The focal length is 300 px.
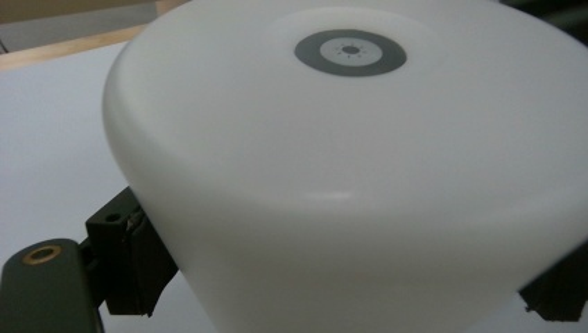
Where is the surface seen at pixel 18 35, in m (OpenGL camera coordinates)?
(-1.087, 0.518, -1.183)

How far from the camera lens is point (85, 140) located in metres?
0.230

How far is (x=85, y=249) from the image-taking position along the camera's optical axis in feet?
0.238

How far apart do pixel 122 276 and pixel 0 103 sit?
0.286m

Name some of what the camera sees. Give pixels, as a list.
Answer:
- white container (361, 182)

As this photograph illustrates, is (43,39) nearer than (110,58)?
No

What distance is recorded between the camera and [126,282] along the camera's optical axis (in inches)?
2.87

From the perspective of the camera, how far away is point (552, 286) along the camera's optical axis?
7.2cm

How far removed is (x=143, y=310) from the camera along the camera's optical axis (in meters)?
0.078

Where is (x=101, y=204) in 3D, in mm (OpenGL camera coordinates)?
(-122, -24, -189)

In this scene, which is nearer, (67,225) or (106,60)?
(67,225)

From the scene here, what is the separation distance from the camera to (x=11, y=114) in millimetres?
243

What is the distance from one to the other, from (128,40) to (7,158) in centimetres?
24.6

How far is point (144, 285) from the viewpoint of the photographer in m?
0.075

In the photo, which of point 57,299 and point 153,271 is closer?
point 57,299

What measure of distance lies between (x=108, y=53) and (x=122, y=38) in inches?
3.20

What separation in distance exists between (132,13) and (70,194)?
160.3cm

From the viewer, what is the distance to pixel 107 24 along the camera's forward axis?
54.84 inches
